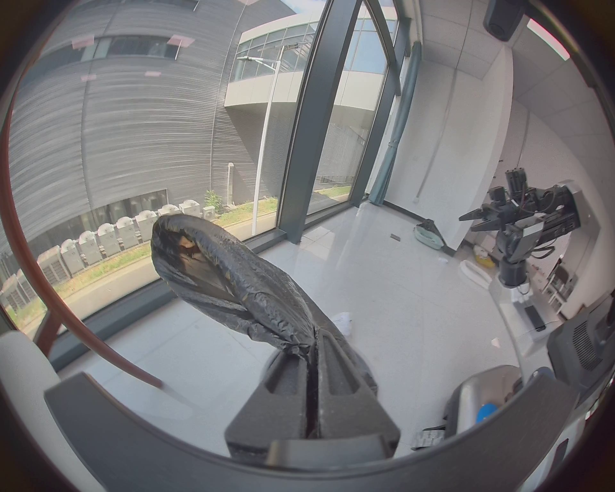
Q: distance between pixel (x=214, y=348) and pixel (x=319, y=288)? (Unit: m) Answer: ~0.513 meters
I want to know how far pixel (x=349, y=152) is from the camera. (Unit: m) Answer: ~1.555 meters
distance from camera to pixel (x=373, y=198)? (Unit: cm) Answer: ~269.1 centimeters
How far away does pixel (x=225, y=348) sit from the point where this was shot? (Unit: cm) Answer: ~44.7 centimeters
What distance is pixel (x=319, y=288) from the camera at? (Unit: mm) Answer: ~789 millimeters
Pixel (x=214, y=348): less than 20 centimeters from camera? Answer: no
